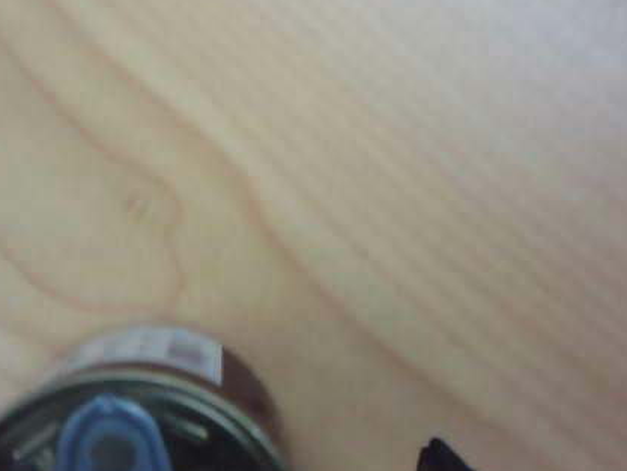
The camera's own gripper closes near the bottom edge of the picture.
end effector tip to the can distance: 0.4 centimetres
